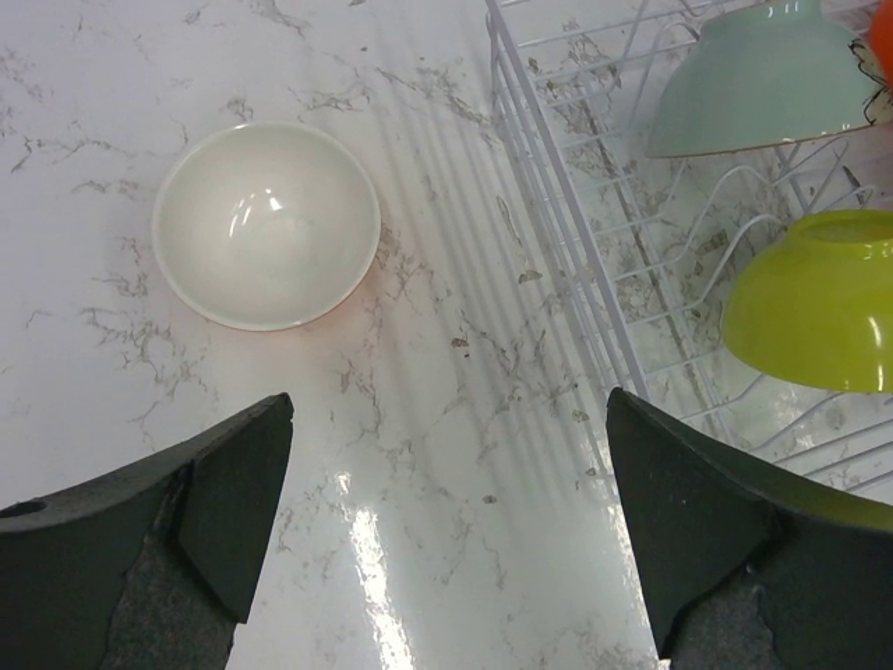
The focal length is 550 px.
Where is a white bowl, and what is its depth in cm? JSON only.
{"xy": [268, 217], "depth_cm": 33.9}
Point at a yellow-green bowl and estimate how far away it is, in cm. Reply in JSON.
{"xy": [807, 321], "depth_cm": 25.1}
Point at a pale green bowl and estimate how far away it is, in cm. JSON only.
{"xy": [773, 73], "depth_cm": 25.4}
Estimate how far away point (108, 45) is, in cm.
35.7
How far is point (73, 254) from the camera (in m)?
0.328
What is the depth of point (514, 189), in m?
0.358
